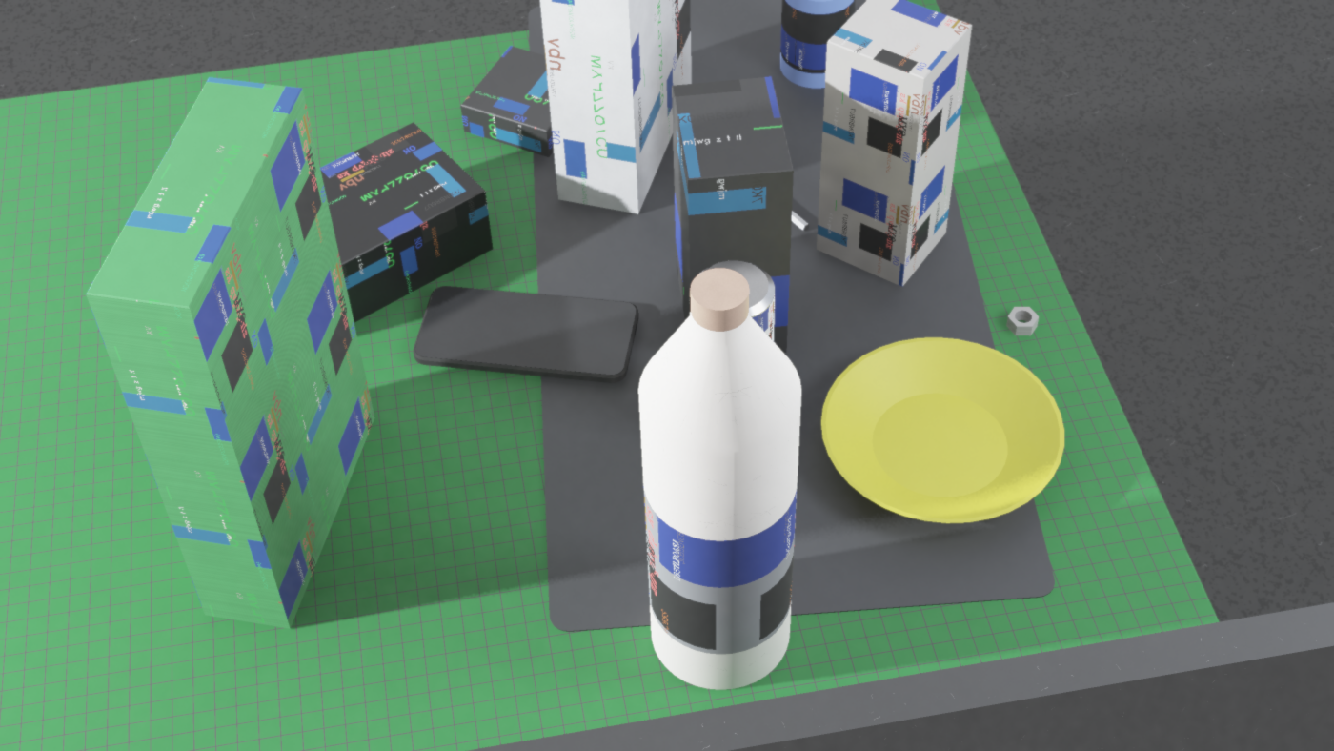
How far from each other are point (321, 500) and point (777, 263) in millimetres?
344

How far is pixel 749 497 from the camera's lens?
1.003 meters

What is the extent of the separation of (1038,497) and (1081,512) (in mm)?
30

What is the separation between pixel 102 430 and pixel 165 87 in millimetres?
375

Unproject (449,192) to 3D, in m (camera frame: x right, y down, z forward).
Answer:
(-0.161, -0.135, 1.362)

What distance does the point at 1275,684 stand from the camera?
30.36 inches

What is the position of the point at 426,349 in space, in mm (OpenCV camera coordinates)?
(-173, -19, 1329)

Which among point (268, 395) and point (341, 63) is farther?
point (341, 63)

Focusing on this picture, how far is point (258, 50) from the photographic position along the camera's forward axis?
2561 millimetres

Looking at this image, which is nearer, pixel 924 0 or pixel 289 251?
pixel 289 251

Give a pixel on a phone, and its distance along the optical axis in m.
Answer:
(527, 334), 1.337 m

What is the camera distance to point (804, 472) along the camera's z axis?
1.257 metres

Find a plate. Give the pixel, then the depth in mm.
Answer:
(942,430), 1274 mm

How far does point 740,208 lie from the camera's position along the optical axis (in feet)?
3.994

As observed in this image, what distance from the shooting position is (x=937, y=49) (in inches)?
48.90

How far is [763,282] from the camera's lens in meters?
1.190

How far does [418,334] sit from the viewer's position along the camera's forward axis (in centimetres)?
134.1

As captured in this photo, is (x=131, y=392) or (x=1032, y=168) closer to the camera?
(x=131, y=392)

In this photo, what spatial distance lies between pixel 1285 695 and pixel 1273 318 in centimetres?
148.7
